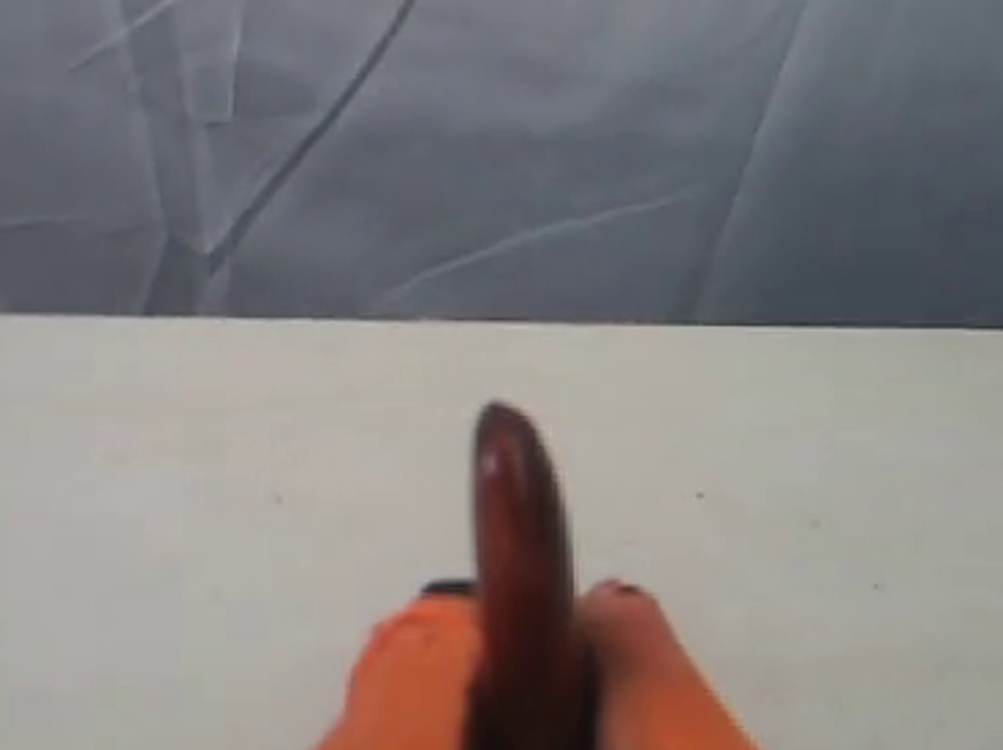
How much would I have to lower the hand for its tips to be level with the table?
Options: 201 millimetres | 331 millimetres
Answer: 201 millimetres
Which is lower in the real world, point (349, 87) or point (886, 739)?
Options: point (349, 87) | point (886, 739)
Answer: point (886, 739)
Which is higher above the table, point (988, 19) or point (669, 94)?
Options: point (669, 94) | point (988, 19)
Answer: point (988, 19)
